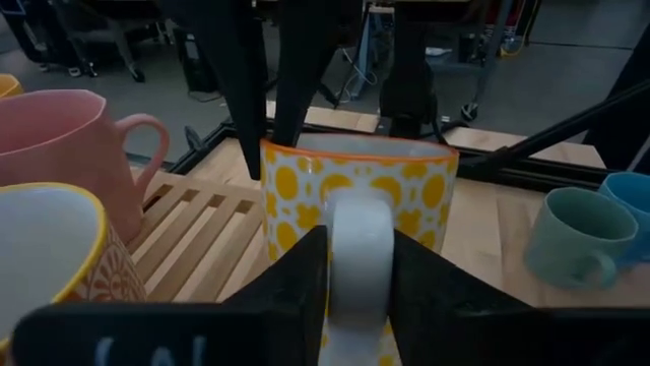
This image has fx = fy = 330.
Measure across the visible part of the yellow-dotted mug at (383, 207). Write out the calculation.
True size ≈ 6.9 cm
Edge pixels: (264, 204), (448, 209)
Size in pixels = sqrt((448 - 264)^2 + (209 - 204)^2) = 184 px
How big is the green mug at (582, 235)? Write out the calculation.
True size ≈ 12.0 cm
Edge pixels: (562, 287), (599, 194)
Size in pixels = sqrt((599 - 562)^2 + (287 - 194)^2) = 100 px
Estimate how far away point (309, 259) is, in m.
0.080
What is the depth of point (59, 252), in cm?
13.1
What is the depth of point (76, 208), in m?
0.125
